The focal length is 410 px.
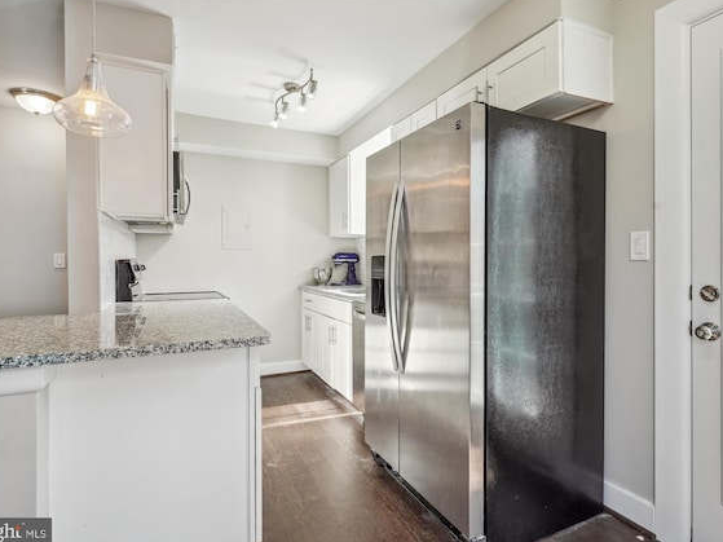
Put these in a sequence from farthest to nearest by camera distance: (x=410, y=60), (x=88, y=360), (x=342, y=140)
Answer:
(x=342, y=140) > (x=410, y=60) > (x=88, y=360)

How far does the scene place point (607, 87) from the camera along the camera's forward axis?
1819mm

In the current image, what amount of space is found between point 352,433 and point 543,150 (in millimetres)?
2100

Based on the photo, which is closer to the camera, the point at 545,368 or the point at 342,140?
the point at 545,368

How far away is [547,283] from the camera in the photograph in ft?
5.55

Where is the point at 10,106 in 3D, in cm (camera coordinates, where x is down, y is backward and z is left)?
(-132, -341, 281)

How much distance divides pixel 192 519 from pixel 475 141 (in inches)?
65.9

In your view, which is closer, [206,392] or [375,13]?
[206,392]

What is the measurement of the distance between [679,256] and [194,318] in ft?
6.50

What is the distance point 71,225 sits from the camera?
2088 millimetres

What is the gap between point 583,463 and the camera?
70.8 inches

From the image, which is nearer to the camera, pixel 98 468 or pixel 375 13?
pixel 98 468

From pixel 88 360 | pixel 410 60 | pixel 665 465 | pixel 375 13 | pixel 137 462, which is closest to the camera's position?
pixel 88 360

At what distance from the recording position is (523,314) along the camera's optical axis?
64.6 inches

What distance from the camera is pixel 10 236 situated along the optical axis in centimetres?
338

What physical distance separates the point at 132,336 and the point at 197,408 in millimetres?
319

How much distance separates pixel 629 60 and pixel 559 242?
0.87 m

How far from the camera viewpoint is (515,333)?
1623 millimetres

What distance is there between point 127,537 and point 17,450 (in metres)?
0.46

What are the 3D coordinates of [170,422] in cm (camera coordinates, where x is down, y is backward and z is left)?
(51, -140, 64)

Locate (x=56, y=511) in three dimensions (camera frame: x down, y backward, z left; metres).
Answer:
(0.74, -1.30, 0.94)

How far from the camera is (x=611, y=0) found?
72.3 inches

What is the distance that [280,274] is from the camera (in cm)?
434
